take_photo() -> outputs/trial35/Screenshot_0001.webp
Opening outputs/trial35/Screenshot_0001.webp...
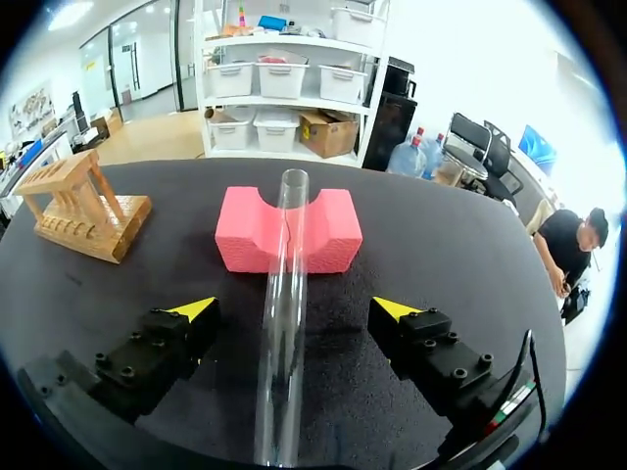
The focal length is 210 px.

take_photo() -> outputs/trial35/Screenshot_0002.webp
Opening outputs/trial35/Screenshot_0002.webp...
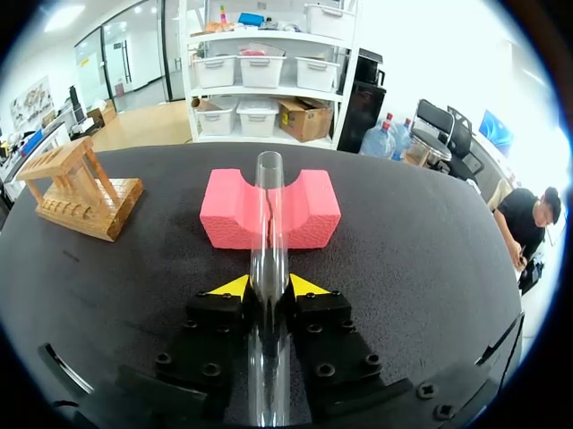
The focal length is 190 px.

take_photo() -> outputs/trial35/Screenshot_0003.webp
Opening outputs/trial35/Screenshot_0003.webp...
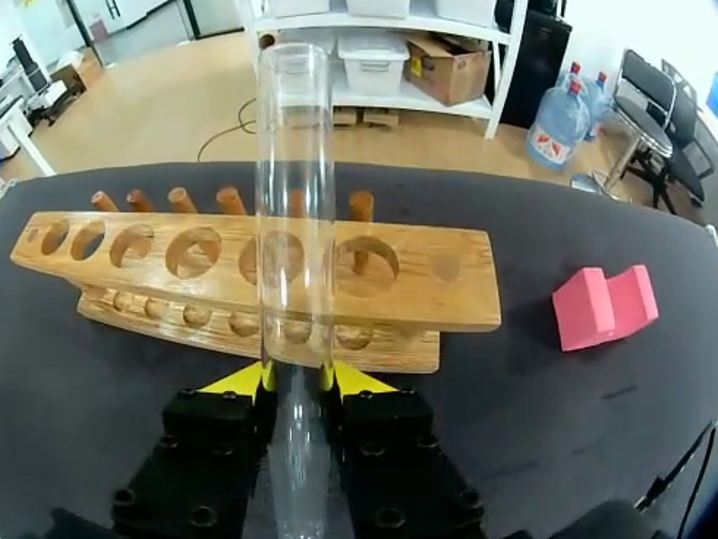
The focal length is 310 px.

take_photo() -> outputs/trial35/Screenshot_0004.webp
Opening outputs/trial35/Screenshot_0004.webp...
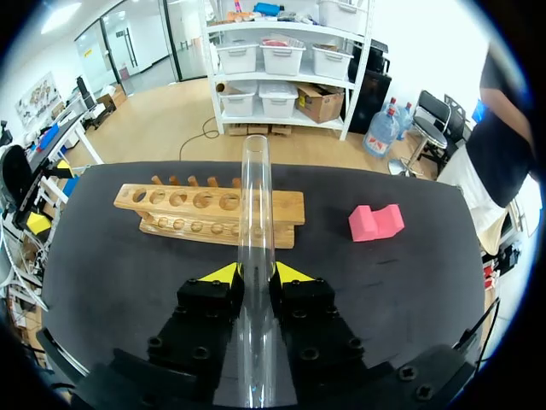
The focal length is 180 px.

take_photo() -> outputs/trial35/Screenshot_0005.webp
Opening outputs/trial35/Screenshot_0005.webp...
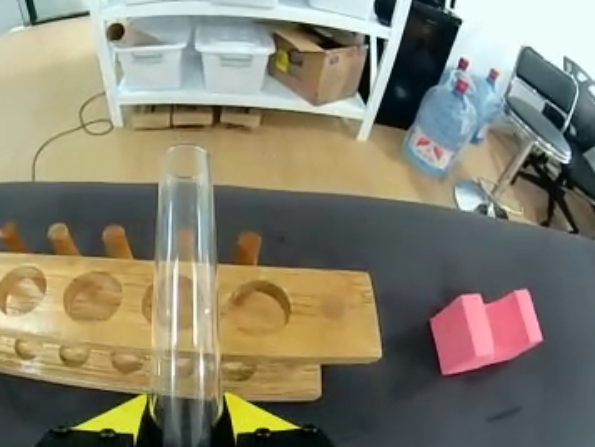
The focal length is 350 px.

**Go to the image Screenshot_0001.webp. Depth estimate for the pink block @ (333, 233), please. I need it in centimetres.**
11.0 centimeters

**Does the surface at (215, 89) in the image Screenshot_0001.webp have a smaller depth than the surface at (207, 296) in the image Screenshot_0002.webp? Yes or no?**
No

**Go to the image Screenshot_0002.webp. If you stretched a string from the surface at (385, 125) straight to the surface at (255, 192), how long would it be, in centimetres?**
147.5 centimeters

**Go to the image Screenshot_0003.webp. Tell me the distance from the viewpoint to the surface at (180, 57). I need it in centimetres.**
204.4 centimeters

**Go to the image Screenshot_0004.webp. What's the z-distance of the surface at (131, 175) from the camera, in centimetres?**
31.5 centimeters

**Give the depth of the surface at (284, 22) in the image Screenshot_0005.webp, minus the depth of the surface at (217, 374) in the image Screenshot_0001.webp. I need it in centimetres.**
130.3 centimeters

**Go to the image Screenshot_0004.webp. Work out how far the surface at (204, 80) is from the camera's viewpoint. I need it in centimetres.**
253.1 centimeters

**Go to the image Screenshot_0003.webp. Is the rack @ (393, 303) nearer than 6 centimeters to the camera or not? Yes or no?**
No

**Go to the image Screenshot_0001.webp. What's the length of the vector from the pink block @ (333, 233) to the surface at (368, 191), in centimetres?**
11.6 centimeters

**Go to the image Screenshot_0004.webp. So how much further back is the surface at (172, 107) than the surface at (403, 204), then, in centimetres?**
176.6 centimeters

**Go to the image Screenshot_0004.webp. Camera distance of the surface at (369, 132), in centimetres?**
135.2 centimeters

